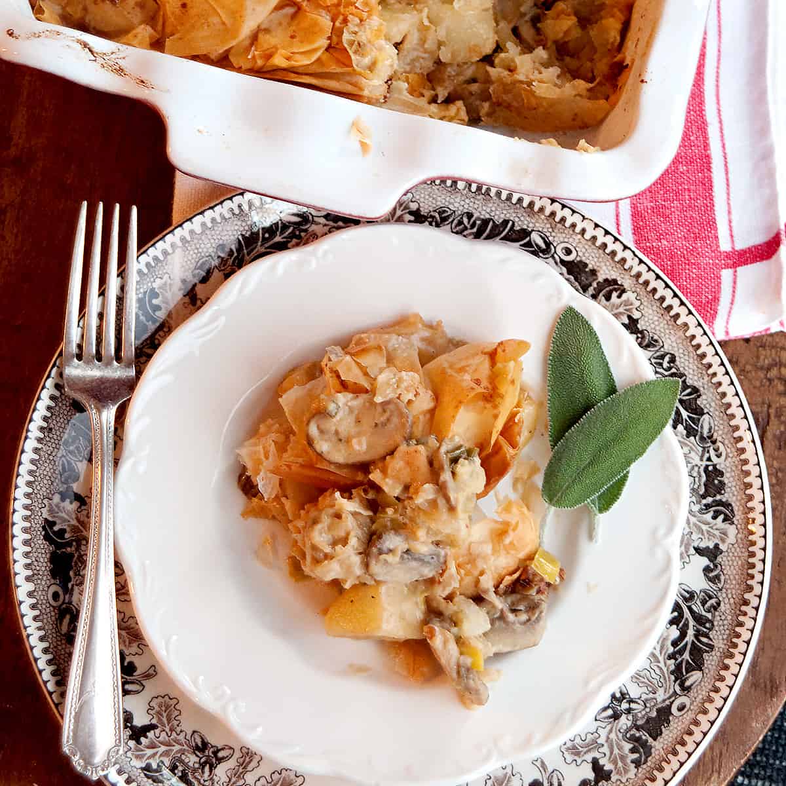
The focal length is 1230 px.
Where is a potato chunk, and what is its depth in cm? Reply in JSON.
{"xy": [378, 612], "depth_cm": 39.2}
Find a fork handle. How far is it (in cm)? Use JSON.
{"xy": [97, 625], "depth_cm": 40.1}
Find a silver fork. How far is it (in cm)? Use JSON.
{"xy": [98, 591], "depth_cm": 40.3}
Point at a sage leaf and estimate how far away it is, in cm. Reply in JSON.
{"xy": [578, 386], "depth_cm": 42.0}
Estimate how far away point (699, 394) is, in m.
0.438
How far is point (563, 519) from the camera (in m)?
0.426
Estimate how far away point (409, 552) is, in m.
0.386
